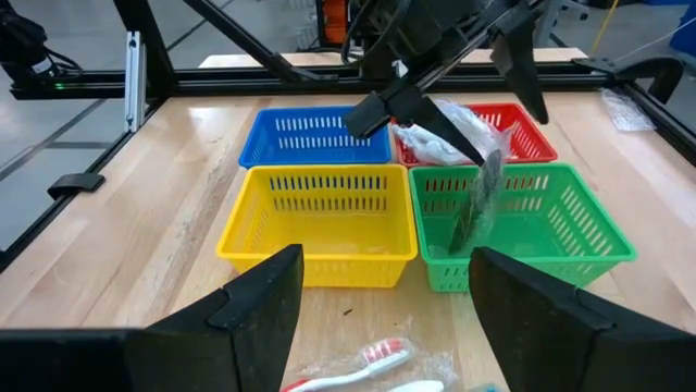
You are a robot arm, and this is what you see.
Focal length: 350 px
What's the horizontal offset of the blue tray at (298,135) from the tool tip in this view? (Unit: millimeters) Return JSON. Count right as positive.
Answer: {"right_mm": -76}
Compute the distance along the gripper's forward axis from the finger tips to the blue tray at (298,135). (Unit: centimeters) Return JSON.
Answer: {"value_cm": 34.5}
